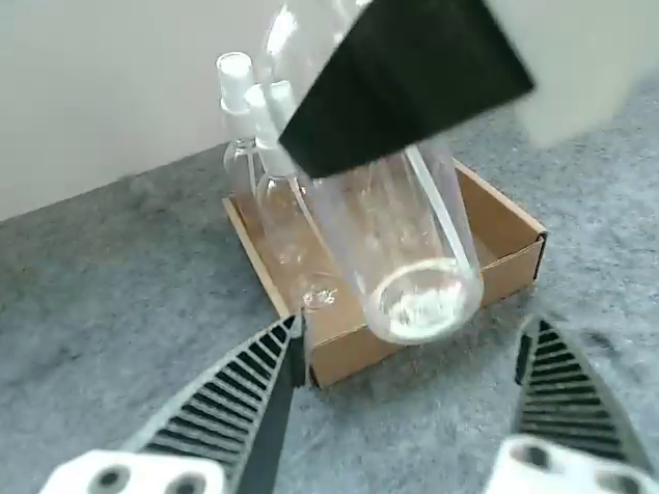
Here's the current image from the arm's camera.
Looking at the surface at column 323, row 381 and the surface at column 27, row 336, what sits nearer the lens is the surface at column 323, row 381.
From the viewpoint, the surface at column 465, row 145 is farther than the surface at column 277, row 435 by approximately 0.30 meters.
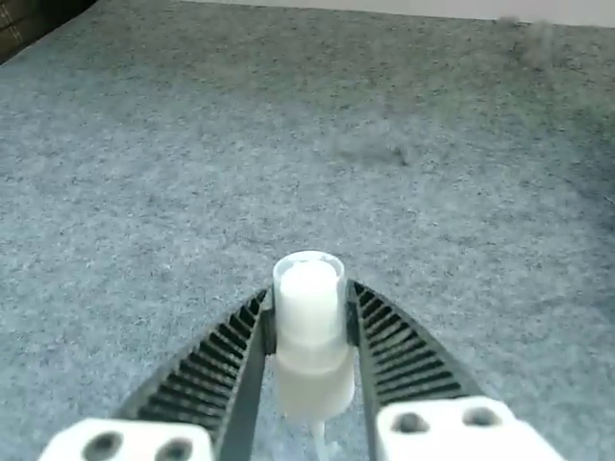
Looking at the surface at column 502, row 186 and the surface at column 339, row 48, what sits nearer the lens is the surface at column 502, row 186.
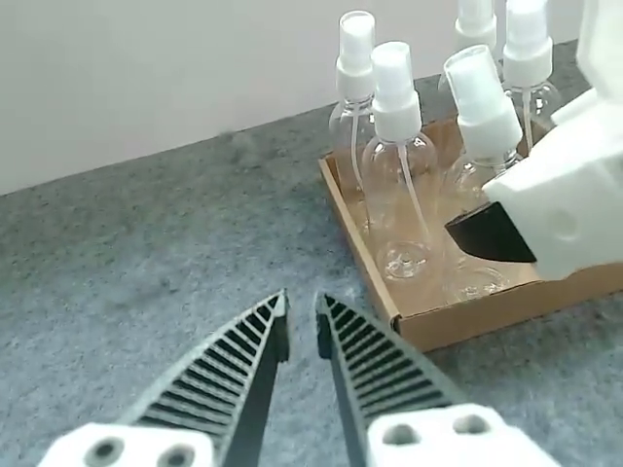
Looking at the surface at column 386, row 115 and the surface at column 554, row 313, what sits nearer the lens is the surface at column 386, row 115.
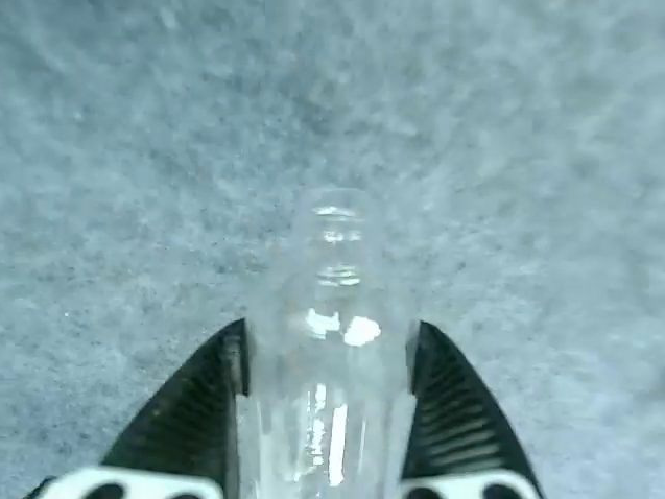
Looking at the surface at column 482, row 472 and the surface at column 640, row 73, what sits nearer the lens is the surface at column 482, row 472.
